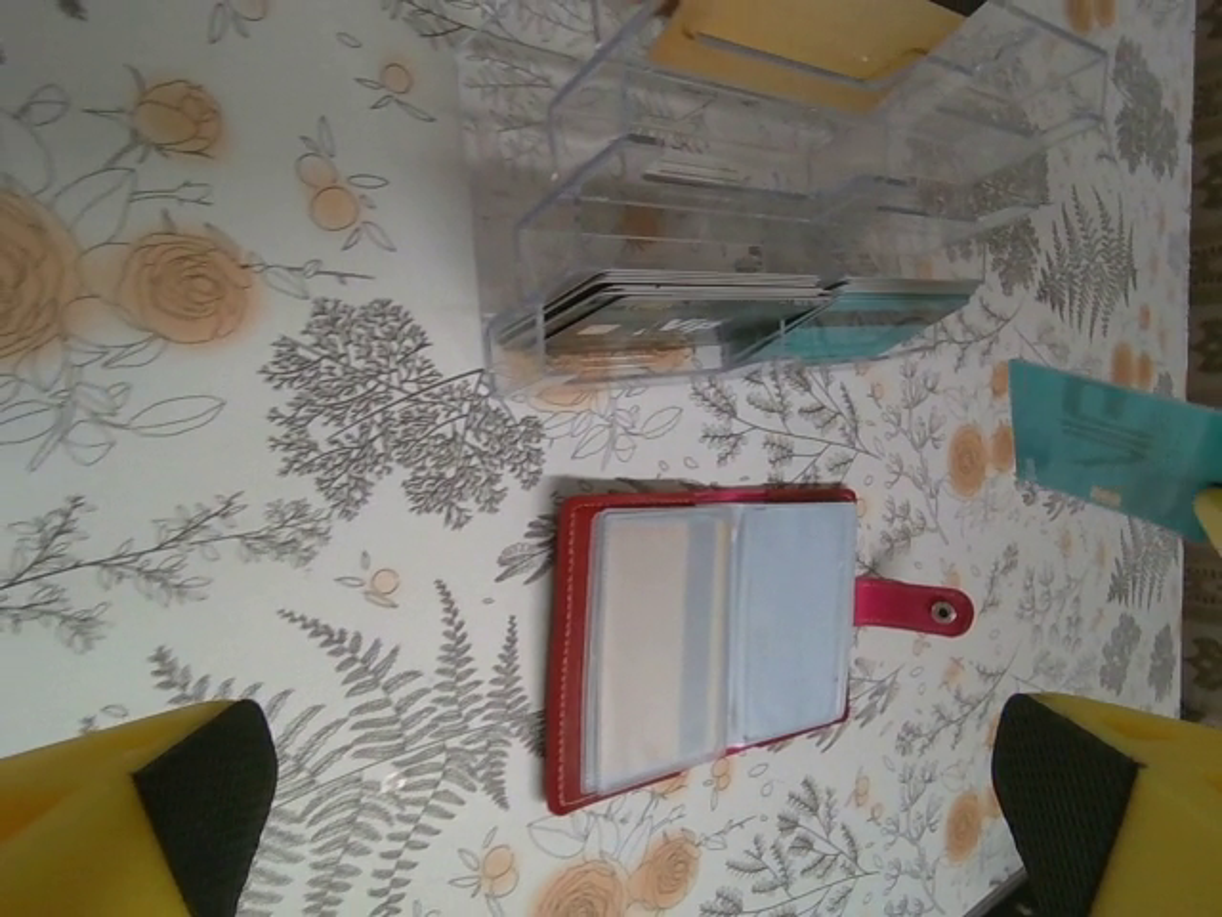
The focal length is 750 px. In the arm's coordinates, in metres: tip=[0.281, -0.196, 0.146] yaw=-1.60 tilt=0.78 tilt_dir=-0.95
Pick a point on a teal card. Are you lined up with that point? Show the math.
Teal card: at (1108, 453)
Spot straight below the gripper: (323, 588)
Offset right in the picture ≈ 0.162 m
Offset up in the picture ≈ 0.033 m
Picture right, in the arm's axes = (cos(yaw), sin(yaw)) = (cos(-1.60), sin(-1.60)) = (-0.029, -1.000)
Picture up, in the arm's axes = (-sin(yaw), cos(yaw)) = (1.000, -0.029)
Move = offset right · picture right + offset up · picture up = 0.162 · (-0.029, -1.000) + 0.033 · (1.000, -0.029) = (0.028, -0.163) m
Target = tip + move = (0.281, -0.196) + (0.028, -0.163) = (0.309, -0.359) m
Length of the move = √(0.028² + (-0.163)²) = 0.165 m
Lined up (within 0.02 m)? 0.165 ≥ 0.02, so no
